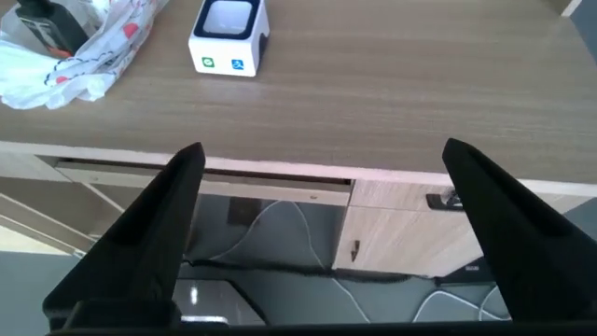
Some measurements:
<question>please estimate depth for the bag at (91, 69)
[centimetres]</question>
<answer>The camera is 42.3 cm from the bag at (91, 69).</answer>
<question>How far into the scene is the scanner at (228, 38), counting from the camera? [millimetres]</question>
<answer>That's 426 mm.</answer>
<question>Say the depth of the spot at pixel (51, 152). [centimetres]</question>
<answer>Around 42.0 cm.</answer>
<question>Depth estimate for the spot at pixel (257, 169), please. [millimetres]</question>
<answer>401 mm.</answer>
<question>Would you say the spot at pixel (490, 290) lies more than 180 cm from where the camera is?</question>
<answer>no</answer>
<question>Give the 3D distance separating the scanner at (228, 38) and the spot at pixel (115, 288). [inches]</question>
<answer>About 16.5 in, straight-line.</answer>
